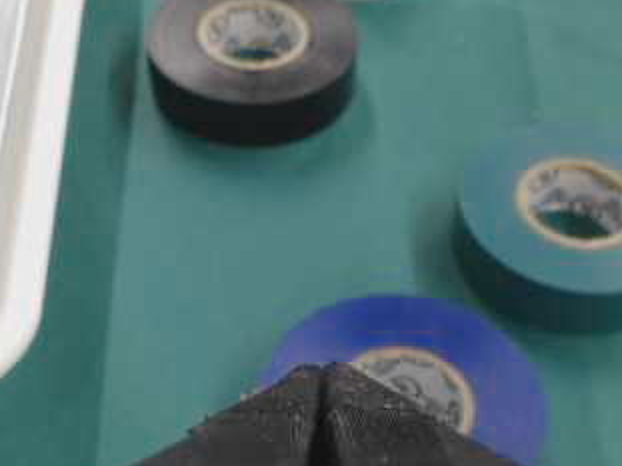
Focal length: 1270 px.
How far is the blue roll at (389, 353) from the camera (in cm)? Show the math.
Real span ≈ 6.7 cm
Endpoints: (297, 326), (544, 399)
Span in the image = √((544 - 297)² + (399 - 326)²) = 258 px
Depth = focal length · real span / span in the image = 1270 · 6.7 / 258 = 33.0 cm
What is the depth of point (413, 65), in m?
0.434
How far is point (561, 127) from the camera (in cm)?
39.5
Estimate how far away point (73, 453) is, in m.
0.323
